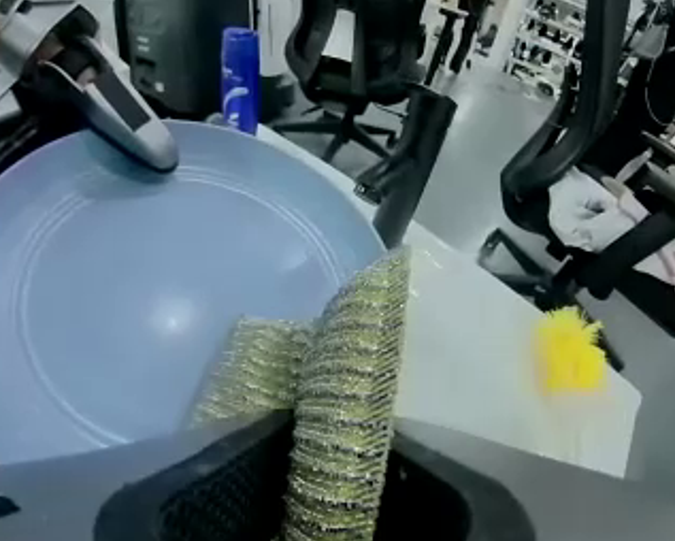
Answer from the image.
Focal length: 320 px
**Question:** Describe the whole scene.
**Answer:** A wide-angle view shows a gripper holding a yellow-green mesh scrubber by a large round blue pan on a white table. A fluffy yellow object sits on the right side of the table, and a blue can stands beyond the pan. Black office chairs and shelves are visible in the room behind.

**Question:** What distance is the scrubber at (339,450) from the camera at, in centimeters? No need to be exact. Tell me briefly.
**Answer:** It's about 7cm away.

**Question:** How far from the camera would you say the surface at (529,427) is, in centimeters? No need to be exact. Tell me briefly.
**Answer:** Estimated at 25cm.

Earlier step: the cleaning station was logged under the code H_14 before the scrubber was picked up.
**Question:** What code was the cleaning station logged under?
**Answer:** The cleaning station was logged under the code H_14.

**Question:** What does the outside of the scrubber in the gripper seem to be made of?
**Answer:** Shiny, metallic-looking woven mesh

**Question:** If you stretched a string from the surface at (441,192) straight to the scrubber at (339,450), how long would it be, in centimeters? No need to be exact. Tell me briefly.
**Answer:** Just about 155cm.

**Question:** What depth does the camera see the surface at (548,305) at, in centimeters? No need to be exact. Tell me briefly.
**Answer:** Around 84cm.

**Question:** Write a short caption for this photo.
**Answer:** A gripper holds a shiny mesh scrubber beside a round blue pan on a white table.

